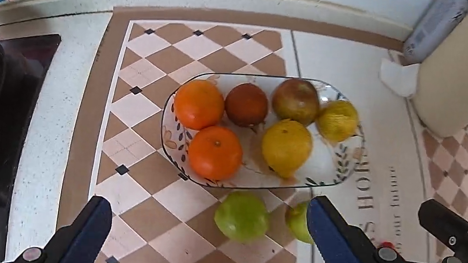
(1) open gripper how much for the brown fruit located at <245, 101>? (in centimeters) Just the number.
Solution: 5.2
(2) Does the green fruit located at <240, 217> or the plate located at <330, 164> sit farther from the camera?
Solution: plate
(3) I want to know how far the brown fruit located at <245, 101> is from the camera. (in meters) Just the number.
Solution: 0.314
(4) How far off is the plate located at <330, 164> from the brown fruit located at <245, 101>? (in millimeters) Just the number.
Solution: 148
